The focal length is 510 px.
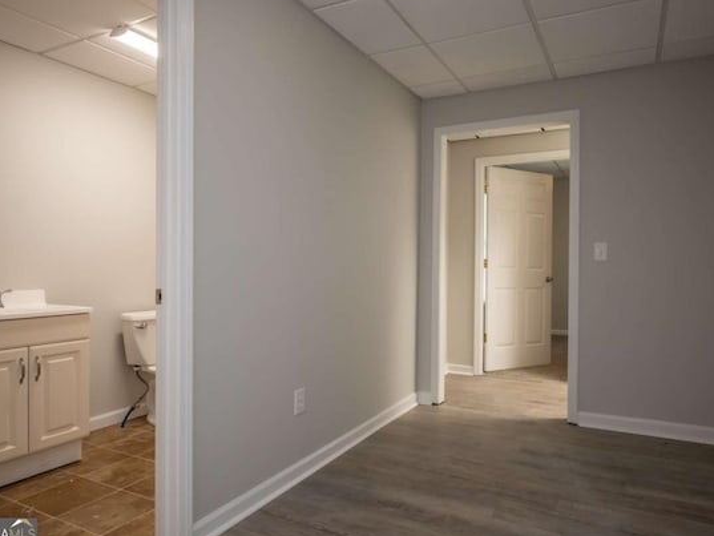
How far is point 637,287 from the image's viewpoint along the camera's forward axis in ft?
10.6

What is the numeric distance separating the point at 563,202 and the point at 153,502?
705 cm

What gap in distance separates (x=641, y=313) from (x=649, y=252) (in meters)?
0.40

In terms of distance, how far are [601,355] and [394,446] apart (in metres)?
1.52

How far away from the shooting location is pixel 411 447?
9.81ft

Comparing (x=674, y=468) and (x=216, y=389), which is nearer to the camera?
(x=216, y=389)

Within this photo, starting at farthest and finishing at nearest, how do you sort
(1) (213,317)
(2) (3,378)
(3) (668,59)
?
(3) (668,59) → (2) (3,378) → (1) (213,317)

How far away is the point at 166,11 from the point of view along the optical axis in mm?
1868

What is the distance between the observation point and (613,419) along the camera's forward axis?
3286 mm

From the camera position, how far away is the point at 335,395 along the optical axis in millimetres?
2886

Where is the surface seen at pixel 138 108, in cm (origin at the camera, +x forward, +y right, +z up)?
(366, -154, 113)

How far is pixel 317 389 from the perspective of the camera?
8.93ft

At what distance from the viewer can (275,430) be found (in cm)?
241

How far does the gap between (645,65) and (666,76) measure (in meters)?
0.15

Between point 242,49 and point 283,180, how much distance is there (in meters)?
0.59

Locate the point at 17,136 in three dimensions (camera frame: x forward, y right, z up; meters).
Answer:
(2.98, -1.93, 0.75)

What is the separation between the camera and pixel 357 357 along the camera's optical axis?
3106mm

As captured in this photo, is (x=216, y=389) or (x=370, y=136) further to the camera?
(x=370, y=136)

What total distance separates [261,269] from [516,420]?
2200mm

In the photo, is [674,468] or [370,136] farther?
[370,136]

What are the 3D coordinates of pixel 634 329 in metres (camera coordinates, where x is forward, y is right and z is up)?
(3.24, 1.80, -0.40)

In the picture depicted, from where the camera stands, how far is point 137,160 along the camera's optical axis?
366 centimetres

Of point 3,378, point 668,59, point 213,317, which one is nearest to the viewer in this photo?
point 213,317
